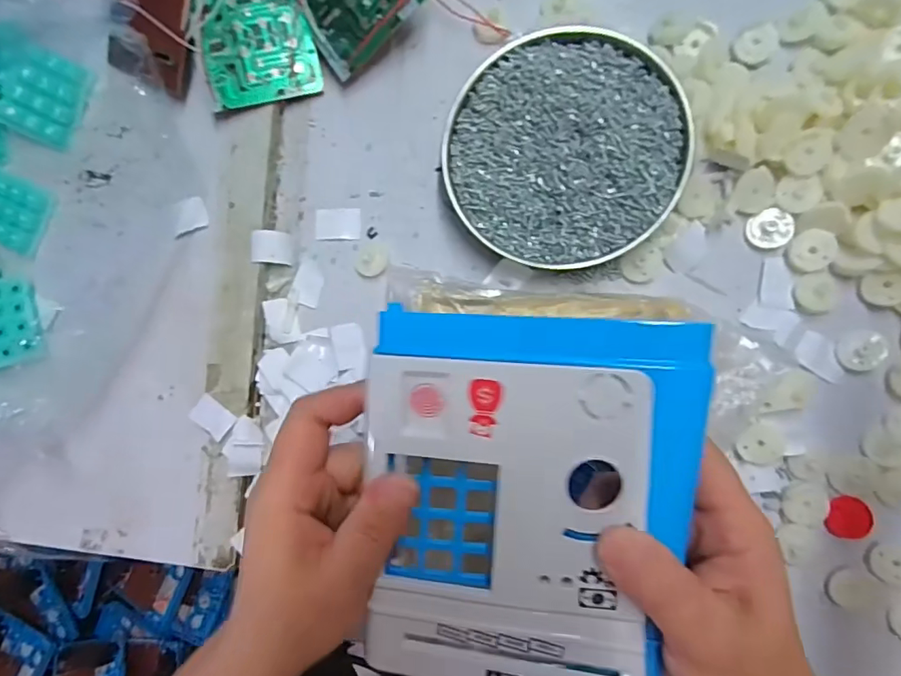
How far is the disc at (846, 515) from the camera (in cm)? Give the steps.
Edge pixels: (824, 521), (874, 521)
Actual size ≈ 2.9 cm
Size in pixels = 874 - 824 = 50 px
Focal length ≈ 510 px
Distance from the camera = focal length * actual size / size in pixels = 510 * 2.9 / 50 = 29.6 cm
